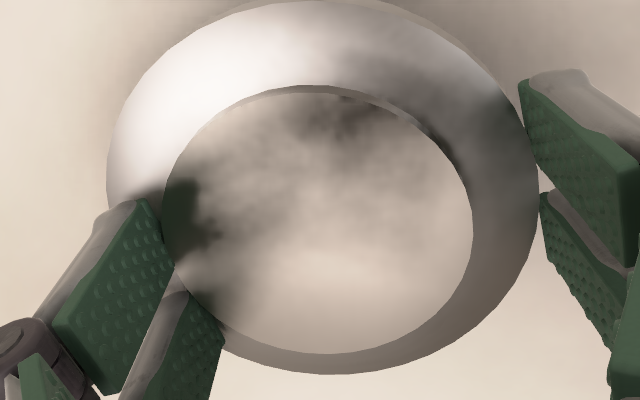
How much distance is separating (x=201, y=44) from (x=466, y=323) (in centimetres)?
10.1

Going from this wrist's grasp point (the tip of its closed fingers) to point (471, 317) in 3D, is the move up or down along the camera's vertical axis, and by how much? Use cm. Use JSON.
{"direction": "down", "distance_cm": 2.1}

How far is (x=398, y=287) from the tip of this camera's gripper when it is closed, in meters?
0.017

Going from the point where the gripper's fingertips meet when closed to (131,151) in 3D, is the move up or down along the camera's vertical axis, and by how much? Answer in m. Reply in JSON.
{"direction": "up", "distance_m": 0.023}

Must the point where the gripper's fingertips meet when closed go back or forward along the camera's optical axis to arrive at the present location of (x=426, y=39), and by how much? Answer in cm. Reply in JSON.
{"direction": "back", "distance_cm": 1.8}

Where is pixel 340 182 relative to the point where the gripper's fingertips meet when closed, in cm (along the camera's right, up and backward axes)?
(-0.3, 1.5, 0.8)

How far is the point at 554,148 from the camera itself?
11.1cm

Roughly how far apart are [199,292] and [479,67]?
0.089m

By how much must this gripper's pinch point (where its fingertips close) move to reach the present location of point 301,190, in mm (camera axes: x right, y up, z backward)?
(-12, 13, 6)

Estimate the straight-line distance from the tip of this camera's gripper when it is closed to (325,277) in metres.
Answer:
0.012

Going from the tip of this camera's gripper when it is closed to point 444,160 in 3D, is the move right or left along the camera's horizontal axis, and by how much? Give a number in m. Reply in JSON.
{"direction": "right", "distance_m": 0.019}

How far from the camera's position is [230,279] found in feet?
0.473

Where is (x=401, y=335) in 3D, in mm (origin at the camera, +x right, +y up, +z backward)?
(22, -36, -149)

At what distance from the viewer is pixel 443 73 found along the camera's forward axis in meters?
0.119

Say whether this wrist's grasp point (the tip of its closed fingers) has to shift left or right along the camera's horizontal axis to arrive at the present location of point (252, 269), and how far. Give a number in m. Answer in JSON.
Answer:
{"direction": "left", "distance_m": 0.025}

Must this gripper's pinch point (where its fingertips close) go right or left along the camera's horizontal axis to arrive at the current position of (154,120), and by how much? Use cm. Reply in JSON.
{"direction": "left", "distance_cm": 4.7}

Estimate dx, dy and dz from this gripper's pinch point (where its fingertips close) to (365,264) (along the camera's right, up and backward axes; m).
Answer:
(0.003, -0.005, -0.003)

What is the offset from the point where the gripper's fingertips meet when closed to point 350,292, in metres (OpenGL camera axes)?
(0.000, -0.013, -0.008)

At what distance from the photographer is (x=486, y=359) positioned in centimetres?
22.3

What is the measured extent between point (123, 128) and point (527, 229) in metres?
0.102
